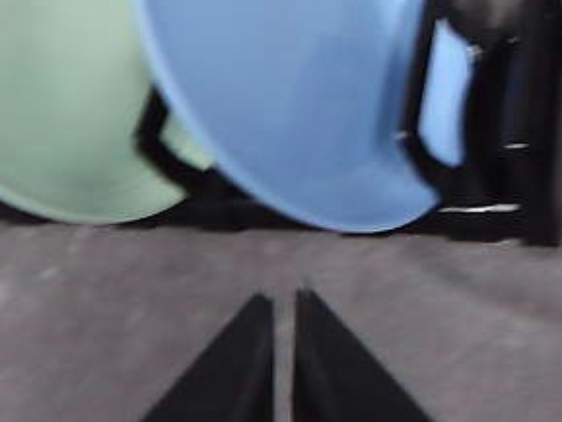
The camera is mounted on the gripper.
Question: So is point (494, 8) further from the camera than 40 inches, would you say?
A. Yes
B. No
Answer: B.

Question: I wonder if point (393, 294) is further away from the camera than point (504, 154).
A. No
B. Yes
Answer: B.

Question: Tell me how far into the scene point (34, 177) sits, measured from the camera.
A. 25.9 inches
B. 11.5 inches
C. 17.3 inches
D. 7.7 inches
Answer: C.

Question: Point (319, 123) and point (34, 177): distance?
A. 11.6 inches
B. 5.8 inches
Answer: B.

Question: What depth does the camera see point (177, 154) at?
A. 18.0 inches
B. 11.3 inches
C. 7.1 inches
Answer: A.

